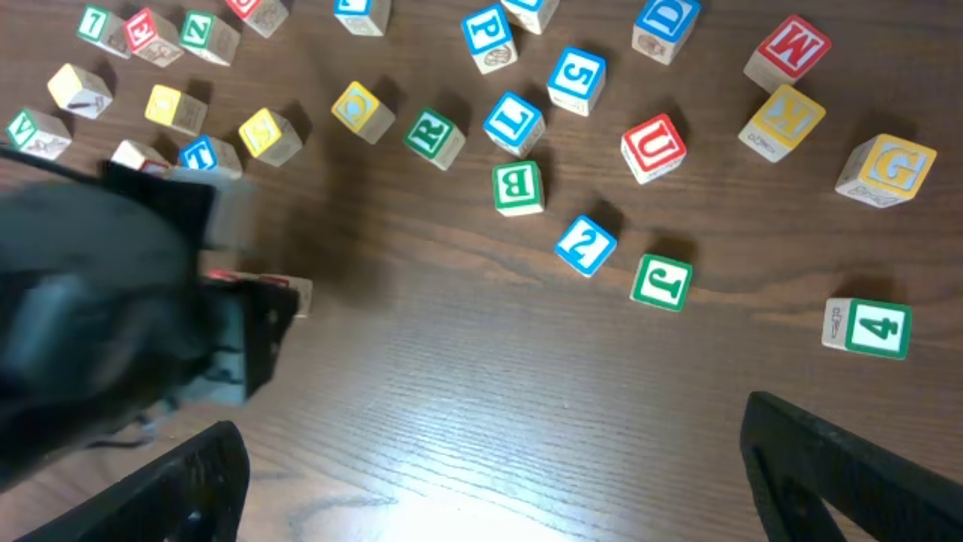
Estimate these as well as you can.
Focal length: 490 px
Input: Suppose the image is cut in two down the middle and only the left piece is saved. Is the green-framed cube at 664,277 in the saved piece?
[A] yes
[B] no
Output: [B]
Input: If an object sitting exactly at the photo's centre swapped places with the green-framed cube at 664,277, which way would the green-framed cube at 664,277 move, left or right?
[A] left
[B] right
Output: [A]
